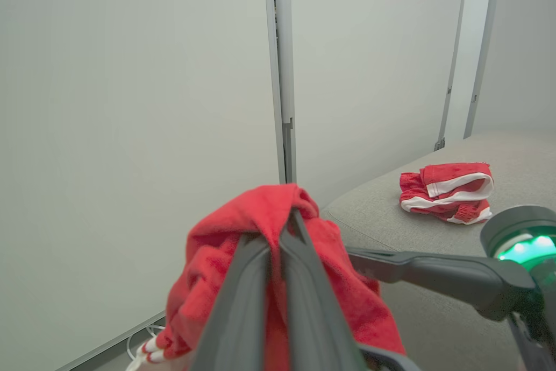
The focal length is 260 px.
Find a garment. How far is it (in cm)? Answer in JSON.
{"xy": [445, 191], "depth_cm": 48.2}
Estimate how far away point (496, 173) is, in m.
0.640
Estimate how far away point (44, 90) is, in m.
0.437
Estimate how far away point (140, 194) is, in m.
0.590
